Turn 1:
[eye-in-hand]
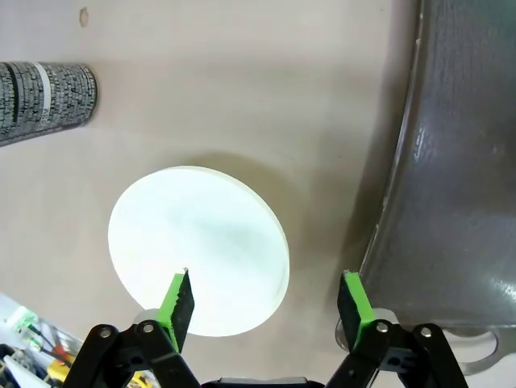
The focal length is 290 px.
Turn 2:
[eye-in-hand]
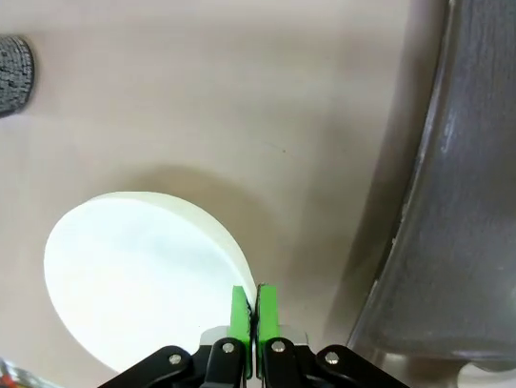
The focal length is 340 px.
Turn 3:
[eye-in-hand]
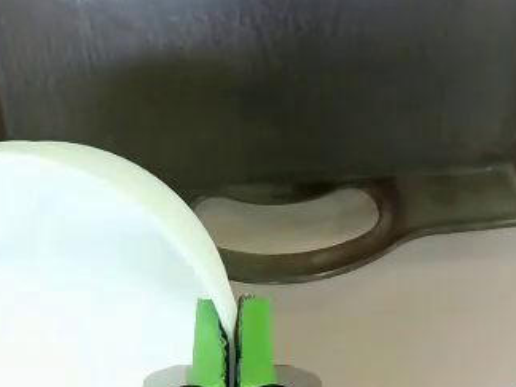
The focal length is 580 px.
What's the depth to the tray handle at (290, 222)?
Approximately 26.9cm.

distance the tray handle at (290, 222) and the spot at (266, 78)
Roughly 6.9cm.

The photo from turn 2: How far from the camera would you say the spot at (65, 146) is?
It's roughly 18.0cm from the lens.

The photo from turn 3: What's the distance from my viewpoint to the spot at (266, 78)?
24.1cm from the camera.

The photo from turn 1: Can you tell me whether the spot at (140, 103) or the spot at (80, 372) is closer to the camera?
Should be the spot at (80, 372).

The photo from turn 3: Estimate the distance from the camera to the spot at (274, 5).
It's roughly 22.8cm from the lens.

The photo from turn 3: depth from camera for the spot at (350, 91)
The depth is 24.4cm.

